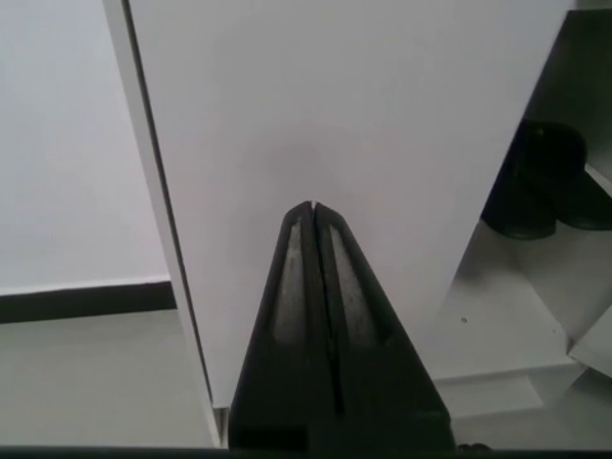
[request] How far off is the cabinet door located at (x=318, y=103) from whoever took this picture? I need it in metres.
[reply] The depth is 0.271 m.
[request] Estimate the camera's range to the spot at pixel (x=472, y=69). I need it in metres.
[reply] Looks like 0.280 m.
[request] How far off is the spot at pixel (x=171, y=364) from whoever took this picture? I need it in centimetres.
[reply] Looks like 73.2 cm.
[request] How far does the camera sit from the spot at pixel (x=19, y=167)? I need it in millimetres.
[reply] Roughly 579 mm from the viewpoint.
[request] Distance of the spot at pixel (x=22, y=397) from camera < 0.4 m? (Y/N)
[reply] N
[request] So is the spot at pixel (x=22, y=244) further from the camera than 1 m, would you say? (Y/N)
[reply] N
